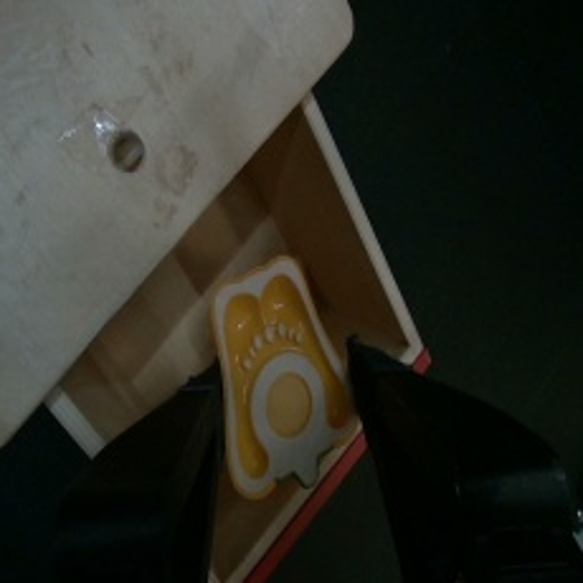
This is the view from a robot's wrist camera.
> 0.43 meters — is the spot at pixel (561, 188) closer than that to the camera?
yes
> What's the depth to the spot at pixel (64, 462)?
I'd say 0.178 meters.
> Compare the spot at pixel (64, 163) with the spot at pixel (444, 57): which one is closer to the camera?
Closer: the spot at pixel (64, 163)
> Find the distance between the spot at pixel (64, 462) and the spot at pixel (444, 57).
Roughly 0.248 meters.
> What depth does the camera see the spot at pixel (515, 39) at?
Roughly 0.235 meters from the viewpoint.
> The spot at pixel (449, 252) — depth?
It's roughly 0.234 meters from the lens.
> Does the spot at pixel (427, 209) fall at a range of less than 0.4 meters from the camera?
yes
